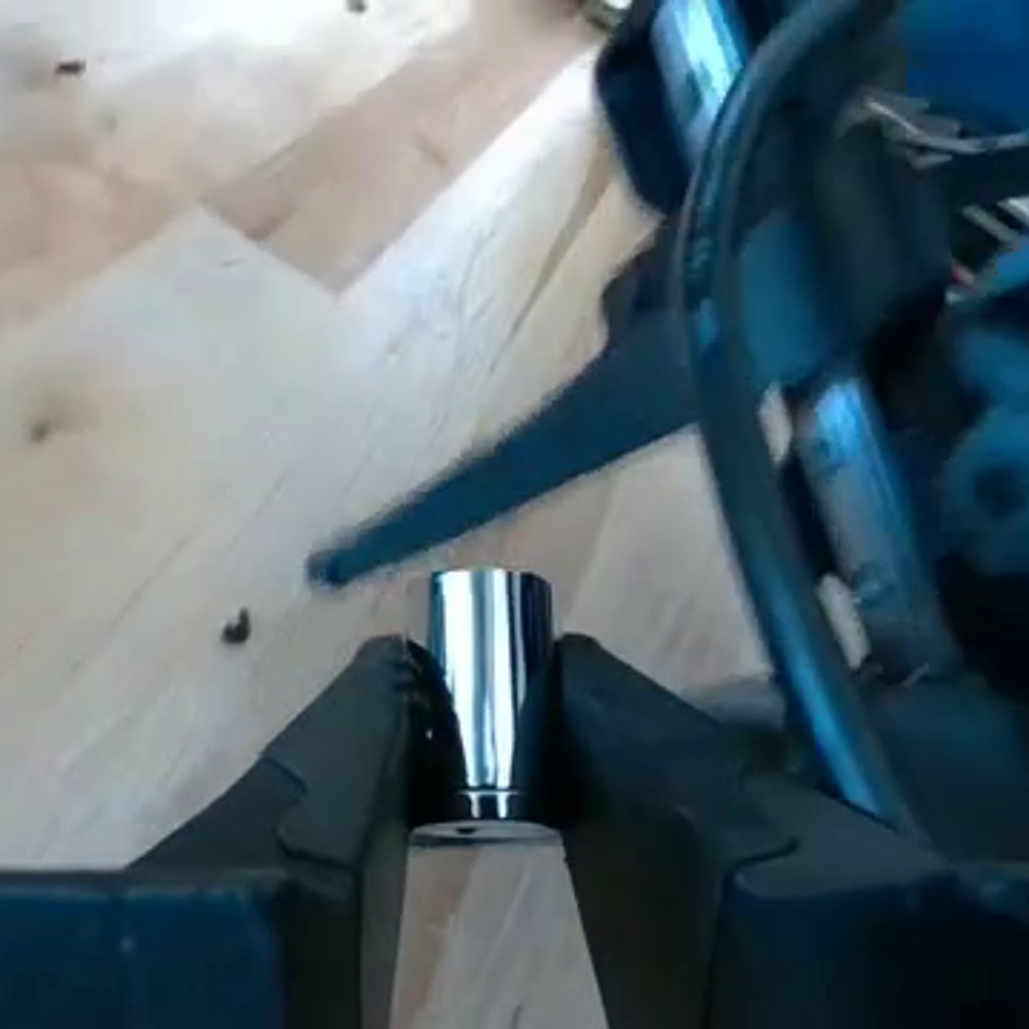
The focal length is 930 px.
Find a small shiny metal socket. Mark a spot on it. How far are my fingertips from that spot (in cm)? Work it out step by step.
Where the fingertips would meet: pixel (494, 684), depth ~ 11.0 cm
Small shiny metal socket: pixel (487, 681), depth ~ 9.5 cm
Ahead = object depth - fingertip depth = 9.5 - 11.0 = -1.5 cm
Right of the fingertips ~ -0.2 cm
Down from the fingertips ~ -0.3 cm
Distance = sqrt(ahead**2 + right**2 + down**2) = sqrt((-1.5)**2 + (-0.2)**2 + (-0.3)**2) = 1.5 cm
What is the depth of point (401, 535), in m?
0.12
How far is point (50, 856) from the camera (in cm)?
13.3
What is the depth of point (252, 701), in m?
0.16
